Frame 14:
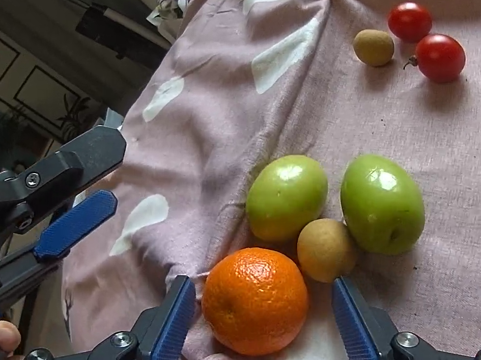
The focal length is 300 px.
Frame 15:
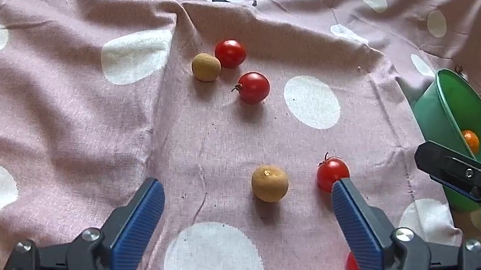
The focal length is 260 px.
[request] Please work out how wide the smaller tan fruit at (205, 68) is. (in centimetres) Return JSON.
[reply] {"answer_cm": 2.6}
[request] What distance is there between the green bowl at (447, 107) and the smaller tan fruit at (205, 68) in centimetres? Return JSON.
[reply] {"answer_cm": 24.8}
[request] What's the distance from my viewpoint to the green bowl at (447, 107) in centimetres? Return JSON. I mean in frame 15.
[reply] {"answer_cm": 21.8}
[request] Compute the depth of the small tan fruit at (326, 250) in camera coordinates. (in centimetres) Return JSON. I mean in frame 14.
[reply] {"answer_cm": 11.9}
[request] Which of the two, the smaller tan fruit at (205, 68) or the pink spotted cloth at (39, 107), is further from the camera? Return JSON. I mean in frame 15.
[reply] {"answer": "smaller tan fruit"}
